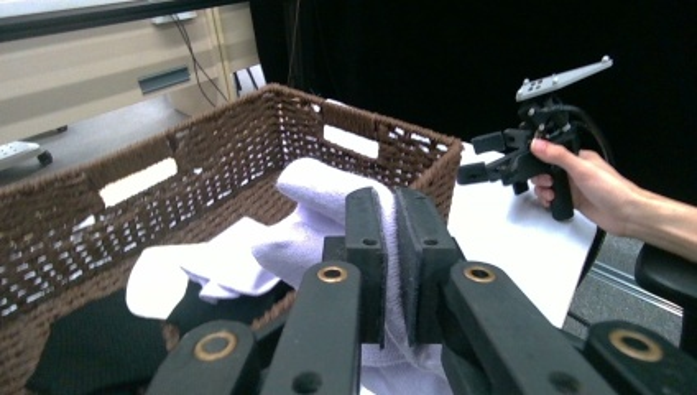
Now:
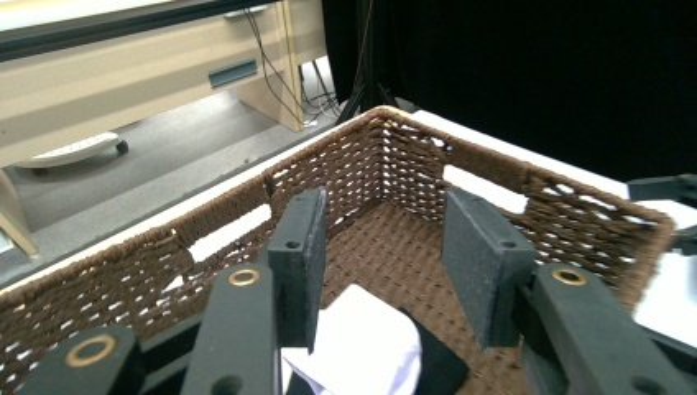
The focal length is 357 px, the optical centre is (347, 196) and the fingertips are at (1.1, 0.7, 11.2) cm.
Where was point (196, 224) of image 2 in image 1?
[104, 169]
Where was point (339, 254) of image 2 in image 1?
[241, 206]
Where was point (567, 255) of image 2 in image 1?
[411, 185]
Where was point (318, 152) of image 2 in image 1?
[216, 117]
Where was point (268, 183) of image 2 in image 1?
[171, 140]
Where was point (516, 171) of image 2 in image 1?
[368, 122]
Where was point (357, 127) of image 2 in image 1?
[251, 99]
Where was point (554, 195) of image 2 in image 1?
[395, 137]
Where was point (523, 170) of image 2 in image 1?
[372, 120]
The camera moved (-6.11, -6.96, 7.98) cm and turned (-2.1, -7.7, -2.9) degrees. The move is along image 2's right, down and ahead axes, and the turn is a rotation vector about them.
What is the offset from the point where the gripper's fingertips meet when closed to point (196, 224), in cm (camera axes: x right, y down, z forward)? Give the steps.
Same point in image 1: (104, 169)
Lens distortion: small
Without the rotation = (104, 169) rotated by (2.1, 7.7, 2.9) degrees = (170, 148)
Disparity in y = 148 − 224 = -76 px
Pixels from centre = 148 − 196 = -48 px
Depth = (focal length × move down − pixels from centre × move ahead) ÷ disparity = (357 × (-6.96) − (-48) × 7.98) ÷ (-76) = (-2484.72 − (-383.04)) ÷ (-76) = -2101.68 ÷ (-76) = 27.7 cm
Right of the camera = (x − centre x) × depth ÷ focal length = (196 − 347) × 27.7 ÷ 357 = -11.7 cm
Down from the camera = (y − centre y) × depth ÷ focal length = (224 − 196) × 27.7 ÷ 357 = 2.2 cm
Offset = (right, down, depth) − fingertips = (-11.7, 2.2, 27.7) − (1.1, 0.7, 11.2) = (-12.8, 1.5, 16.5) cm
Between the fingers? no
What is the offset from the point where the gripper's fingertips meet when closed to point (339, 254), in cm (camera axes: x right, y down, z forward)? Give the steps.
Same point in image 1: (241, 206)
Lens distortion: small
Without the rotation = (241, 206) rotated by (2.1, 7.7, 2.9) degrees = (291, 189)
Disparity in y = 189 − 254 = -65 px
Pixels from centre = 189 − 196 = -7 px
Depth = (focal length × move down − pixels from centre × move ahead) ÷ disparity = (357 × (-6.96) − (-7) × 7.98) ÷ (-65) = (-2484.72 − (-55.86)) ÷ (-65) = -2428.86 ÷ (-65) = 37.4 cm
Right of the camera = (x − centre x) × depth ÷ focal length = (339 − 347) × 37.4 ÷ 357 = -0.8 cm
Down from the camera = (y − centre y) × depth ÷ focal length = (254 − 196) × 37.4 ÷ 357 = 6.1 cm
Offset = (right, down, depth) − fingertips = (-0.8, 6.1, 37.4) − (1.1, 0.7, 11.2) = (-1.9, 5.4, 26.2) cm
Between the fingers? no
